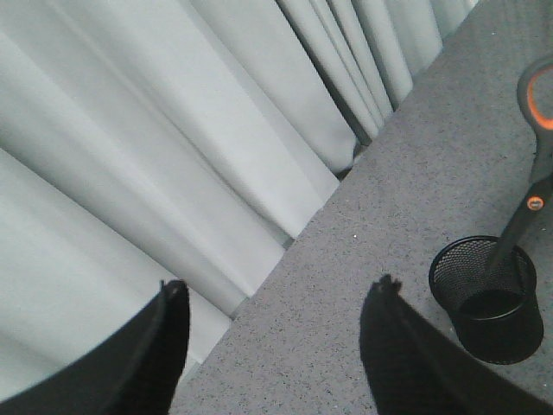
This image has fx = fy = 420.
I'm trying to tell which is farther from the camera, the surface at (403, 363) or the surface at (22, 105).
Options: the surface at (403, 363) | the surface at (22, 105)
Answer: the surface at (22, 105)
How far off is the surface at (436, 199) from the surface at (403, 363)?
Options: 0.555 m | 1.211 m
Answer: 0.555 m
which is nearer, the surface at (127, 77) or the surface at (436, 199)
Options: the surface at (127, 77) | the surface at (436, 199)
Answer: the surface at (127, 77)
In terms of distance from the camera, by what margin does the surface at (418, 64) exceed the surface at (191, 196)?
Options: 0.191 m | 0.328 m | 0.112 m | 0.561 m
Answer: 0.328 m
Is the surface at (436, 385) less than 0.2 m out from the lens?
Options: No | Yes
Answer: Yes
